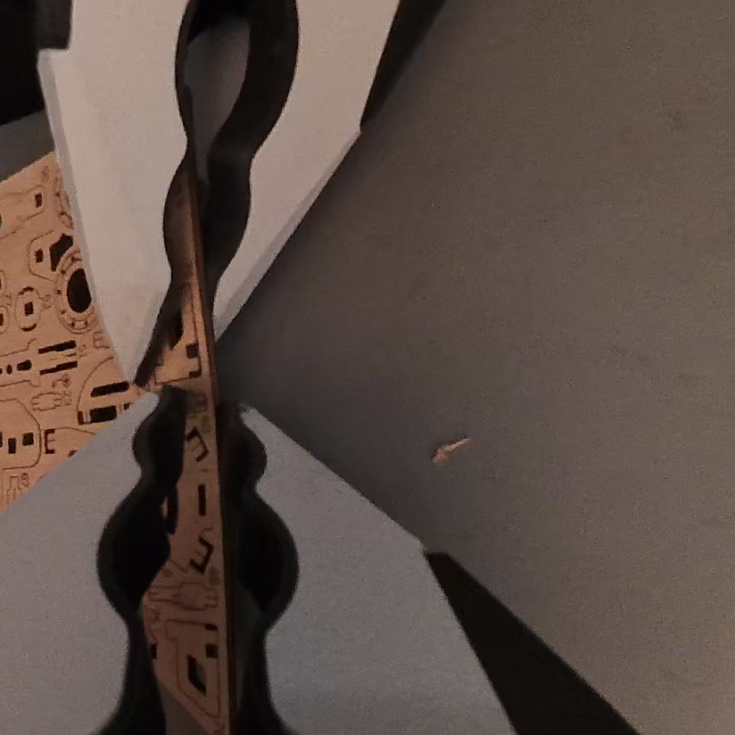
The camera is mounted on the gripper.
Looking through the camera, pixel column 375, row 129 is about 0.185 m away.
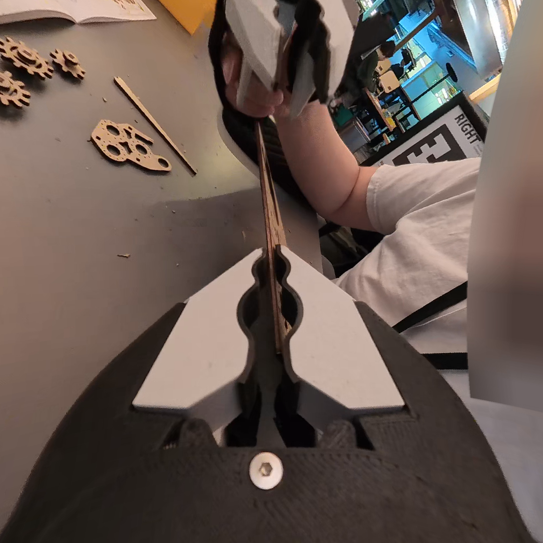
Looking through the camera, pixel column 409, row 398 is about 0.065 m away.
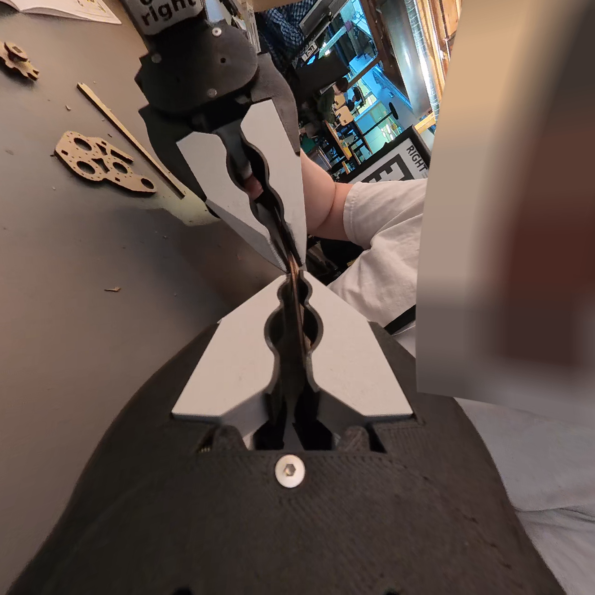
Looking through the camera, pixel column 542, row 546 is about 0.193 m away.
